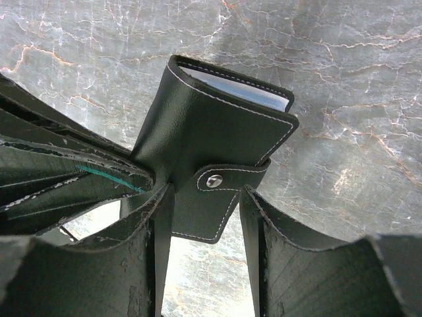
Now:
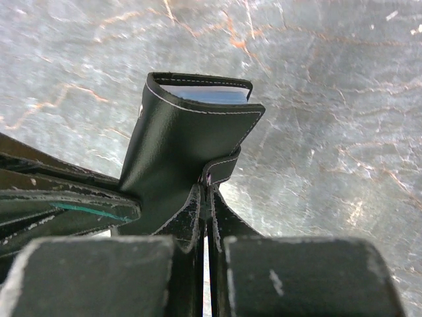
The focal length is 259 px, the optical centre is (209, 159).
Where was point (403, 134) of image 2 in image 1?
[394, 94]
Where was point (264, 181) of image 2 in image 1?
hidden
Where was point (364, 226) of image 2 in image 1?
[348, 195]
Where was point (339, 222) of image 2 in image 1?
[322, 192]
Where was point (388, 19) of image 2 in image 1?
out of view
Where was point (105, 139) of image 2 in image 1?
[73, 107]
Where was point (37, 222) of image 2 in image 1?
moved
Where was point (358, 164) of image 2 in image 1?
[344, 128]
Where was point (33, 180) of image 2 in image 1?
moved
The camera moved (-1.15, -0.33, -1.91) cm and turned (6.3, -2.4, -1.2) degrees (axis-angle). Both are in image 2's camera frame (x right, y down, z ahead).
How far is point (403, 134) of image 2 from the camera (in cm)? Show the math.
Same point in image 1: (394, 94)
Lens distortion: small
Corrected for the turn = (394, 94) rotated by (-6.3, 2.4, 1.2) degrees = (408, 126)
Shift in y = 126 − 134 = -8 px, too small to triangulate
Estimated depth ≈ 18.5 cm
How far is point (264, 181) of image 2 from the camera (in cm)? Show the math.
Same point in image 1: hidden, so can't triangulate
Estimated depth ≈ 22.9 cm
